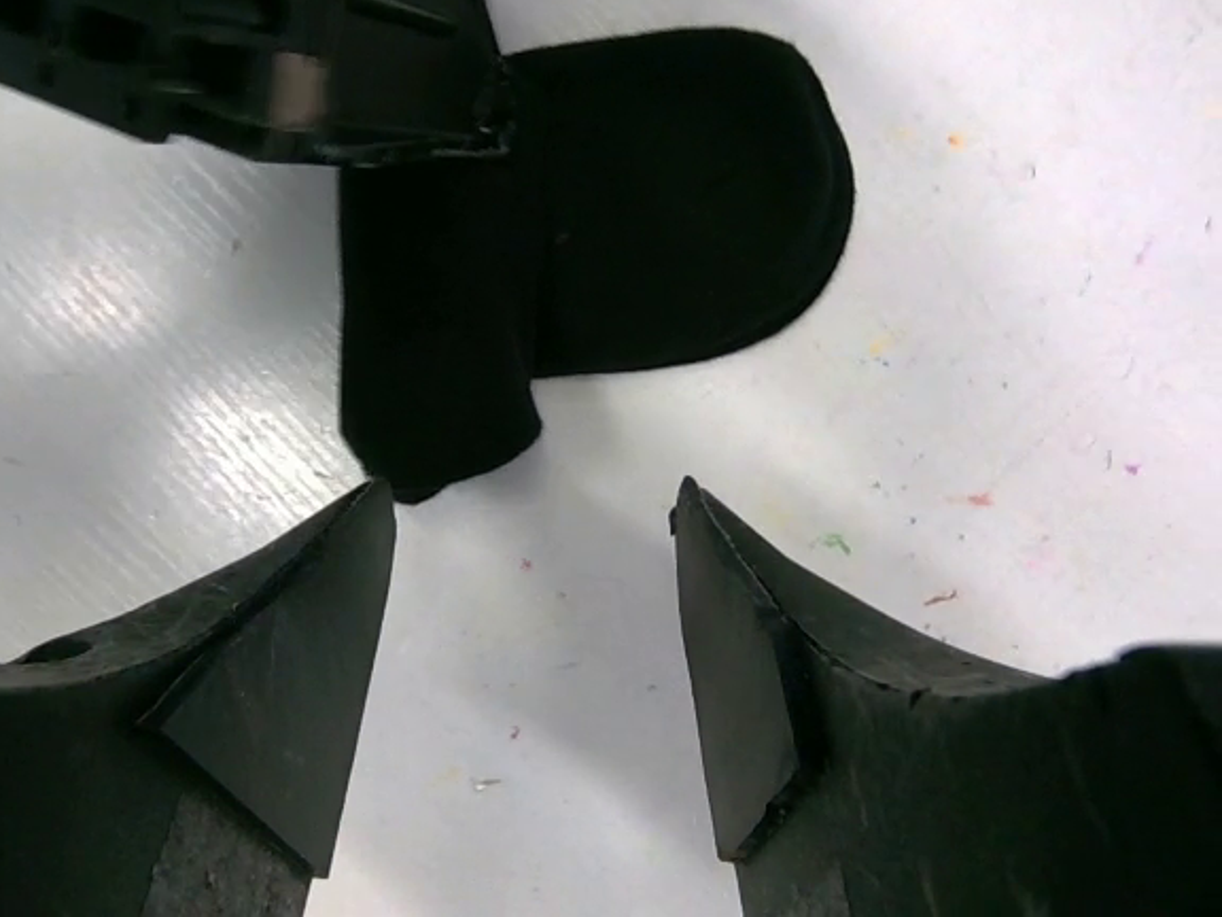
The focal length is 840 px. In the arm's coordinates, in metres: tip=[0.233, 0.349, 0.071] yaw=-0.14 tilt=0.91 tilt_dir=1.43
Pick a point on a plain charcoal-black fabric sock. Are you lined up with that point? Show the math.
Plain charcoal-black fabric sock: pixel (658, 221)
Where the gripper would land, going straight down: (541, 484)
Offset right in the image ≈ 0.029 m
Offset up in the image ≈ 0.066 m
Image right, in the arm's axes = (cos(yaw), sin(yaw)) = (cos(-0.14), sin(-0.14)) = (0.990, -0.140)
Image up, in the arm's axes = (-sin(yaw), cos(yaw)) = (0.140, 0.990)
Move = offset right · image right + offset up · image up = 0.029 · (0.990, -0.140) + 0.066 · (0.140, 0.990) = (0.038, 0.061) m
Target = tip + move = (0.233, 0.349) + (0.038, 0.061) = (0.271, 0.410) m
Distance to move = √(0.038² + 0.061²) = 0.072 m
Lined up (within 0.02 m)? 0.072 ≥ 0.02, so no
